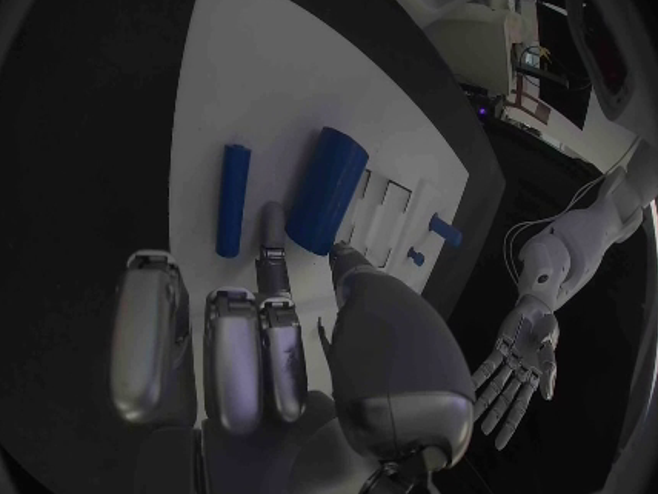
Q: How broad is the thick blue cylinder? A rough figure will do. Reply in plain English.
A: The real-world width of the thick blue cylinder is close to 3 cm.
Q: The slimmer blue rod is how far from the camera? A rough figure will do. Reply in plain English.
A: The range from the camera to the slimmer blue rod is 10 cm.
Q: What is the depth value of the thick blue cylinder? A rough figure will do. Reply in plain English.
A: The depth of the thick blue cylinder is 11 cm.
